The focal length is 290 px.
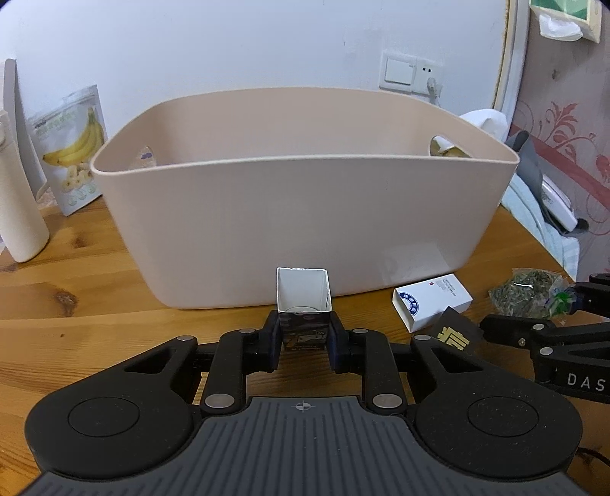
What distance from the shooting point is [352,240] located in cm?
16.0

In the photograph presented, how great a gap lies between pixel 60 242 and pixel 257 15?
474mm

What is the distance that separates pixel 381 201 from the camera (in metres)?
0.14

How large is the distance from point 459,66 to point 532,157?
28.4cm

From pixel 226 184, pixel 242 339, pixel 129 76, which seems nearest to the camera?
pixel 242 339

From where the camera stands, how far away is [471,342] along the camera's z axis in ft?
0.48

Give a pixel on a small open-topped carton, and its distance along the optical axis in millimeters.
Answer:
(302, 291), 124 millimeters

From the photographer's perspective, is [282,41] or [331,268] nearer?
[331,268]

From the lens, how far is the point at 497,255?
0.836 feet

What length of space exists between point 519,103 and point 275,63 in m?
0.65

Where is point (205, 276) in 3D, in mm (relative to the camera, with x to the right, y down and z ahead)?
(-58, 16, 161)

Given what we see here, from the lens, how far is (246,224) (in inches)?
5.43

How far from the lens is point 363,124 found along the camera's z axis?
0.30 meters

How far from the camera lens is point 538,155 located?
521 mm

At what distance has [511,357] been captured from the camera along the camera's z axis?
0.16 metres

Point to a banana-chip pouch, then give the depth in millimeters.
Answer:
[72,152], 259 millimeters

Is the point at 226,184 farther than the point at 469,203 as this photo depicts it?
No

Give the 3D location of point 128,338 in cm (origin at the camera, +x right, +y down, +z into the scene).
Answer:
(-12.5, 6.3, 16.9)

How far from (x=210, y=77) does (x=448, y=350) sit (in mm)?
541

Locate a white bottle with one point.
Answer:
(19,206)
